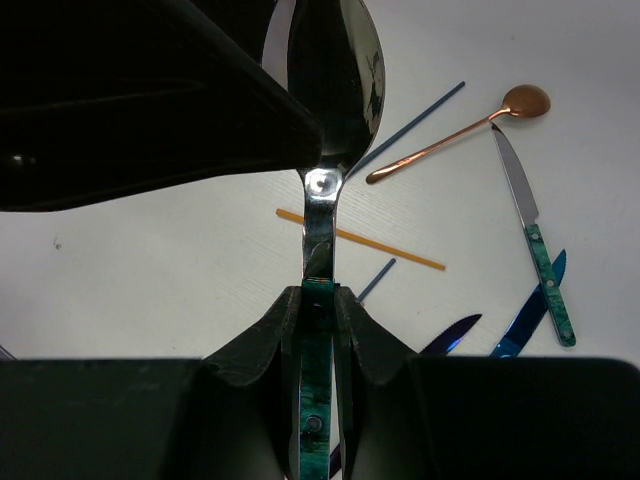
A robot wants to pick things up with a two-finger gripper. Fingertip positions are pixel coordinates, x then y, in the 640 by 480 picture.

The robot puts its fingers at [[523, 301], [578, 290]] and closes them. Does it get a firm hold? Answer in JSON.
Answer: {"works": true}

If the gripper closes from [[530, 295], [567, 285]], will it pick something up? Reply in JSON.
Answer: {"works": true}

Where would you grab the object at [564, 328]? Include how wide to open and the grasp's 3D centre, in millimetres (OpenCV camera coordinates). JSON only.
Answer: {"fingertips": [[528, 286], [565, 279]], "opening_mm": 34, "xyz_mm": [216, 42, 366]}

